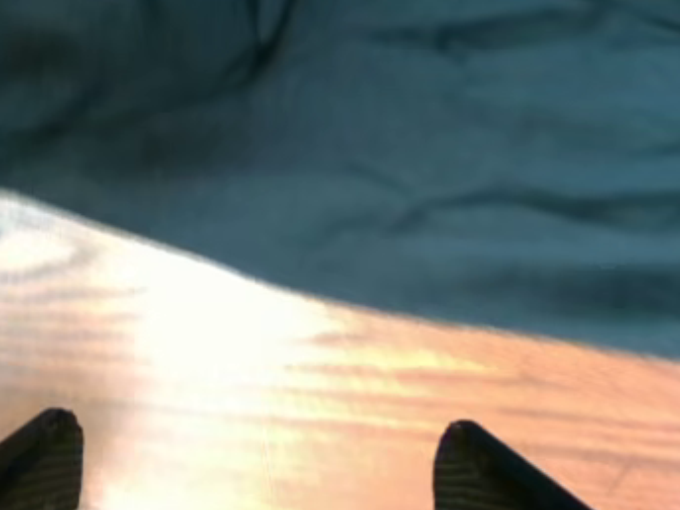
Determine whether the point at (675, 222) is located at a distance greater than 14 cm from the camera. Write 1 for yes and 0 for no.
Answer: 1
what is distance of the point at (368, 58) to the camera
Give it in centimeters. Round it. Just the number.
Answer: 18
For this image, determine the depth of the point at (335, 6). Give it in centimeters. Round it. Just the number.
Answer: 17
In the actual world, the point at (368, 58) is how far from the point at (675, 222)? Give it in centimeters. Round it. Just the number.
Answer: 13
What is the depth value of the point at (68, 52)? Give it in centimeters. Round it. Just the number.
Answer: 16
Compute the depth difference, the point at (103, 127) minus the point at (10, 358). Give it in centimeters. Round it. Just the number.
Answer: -5
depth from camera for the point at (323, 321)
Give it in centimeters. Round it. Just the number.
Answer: 24
